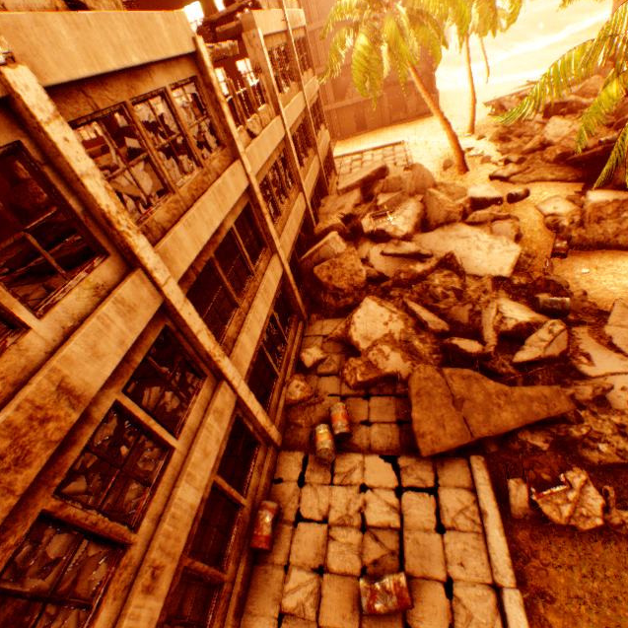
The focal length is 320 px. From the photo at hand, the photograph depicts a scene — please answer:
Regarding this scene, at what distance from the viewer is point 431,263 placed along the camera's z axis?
466 inches

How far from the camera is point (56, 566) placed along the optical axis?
196 inches

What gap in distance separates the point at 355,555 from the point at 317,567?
0.87m

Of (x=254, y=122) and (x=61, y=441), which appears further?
(x=254, y=122)

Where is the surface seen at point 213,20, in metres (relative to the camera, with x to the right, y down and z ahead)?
(-3.51, -10.26, 11.01)

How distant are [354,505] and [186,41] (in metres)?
11.0

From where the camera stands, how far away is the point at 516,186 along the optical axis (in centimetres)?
1612

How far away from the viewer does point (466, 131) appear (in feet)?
79.0

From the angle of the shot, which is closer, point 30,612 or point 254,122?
point 30,612

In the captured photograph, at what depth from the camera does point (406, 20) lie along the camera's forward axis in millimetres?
14563

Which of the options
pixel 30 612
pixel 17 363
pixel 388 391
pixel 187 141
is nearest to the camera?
pixel 17 363

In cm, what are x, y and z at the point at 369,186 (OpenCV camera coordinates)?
(296, -681, 1690)

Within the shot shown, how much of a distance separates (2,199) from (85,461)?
55.5 ft

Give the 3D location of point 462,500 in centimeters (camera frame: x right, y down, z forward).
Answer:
(330, 414, 701)

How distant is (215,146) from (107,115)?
12.5ft

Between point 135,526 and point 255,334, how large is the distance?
473cm

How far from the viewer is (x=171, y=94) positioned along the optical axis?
245 inches

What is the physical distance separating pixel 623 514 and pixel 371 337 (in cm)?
670

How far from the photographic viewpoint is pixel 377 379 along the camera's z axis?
9.78 m

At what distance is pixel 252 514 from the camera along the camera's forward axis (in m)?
7.66

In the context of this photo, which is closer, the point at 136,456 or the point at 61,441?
the point at 61,441

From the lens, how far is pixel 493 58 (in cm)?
5297

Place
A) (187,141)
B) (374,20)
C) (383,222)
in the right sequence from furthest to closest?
(374,20), (383,222), (187,141)
